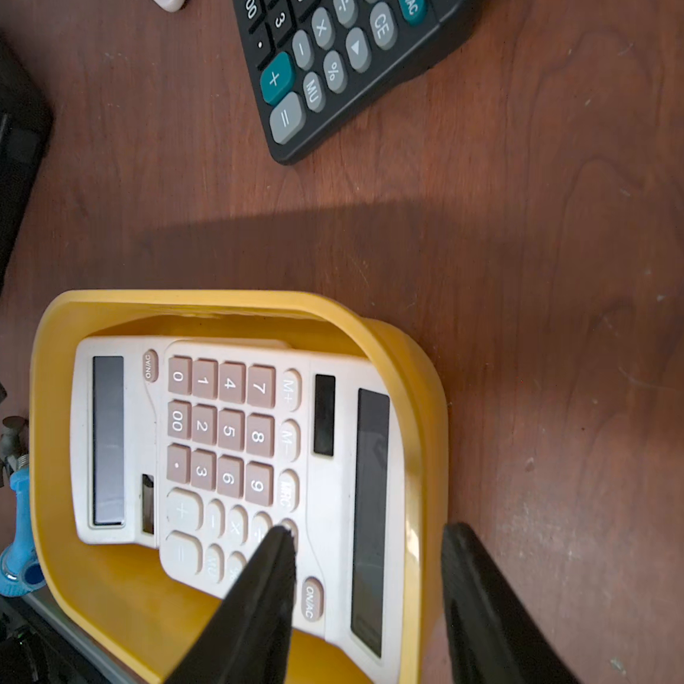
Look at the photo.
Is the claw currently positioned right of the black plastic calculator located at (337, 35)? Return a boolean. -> True
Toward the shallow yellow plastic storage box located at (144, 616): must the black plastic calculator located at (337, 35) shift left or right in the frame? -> Left.
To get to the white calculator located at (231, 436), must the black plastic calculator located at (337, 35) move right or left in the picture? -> Left.
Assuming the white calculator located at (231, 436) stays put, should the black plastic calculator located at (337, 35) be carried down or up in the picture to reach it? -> Down.
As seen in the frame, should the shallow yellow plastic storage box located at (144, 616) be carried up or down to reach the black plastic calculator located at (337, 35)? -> Up.
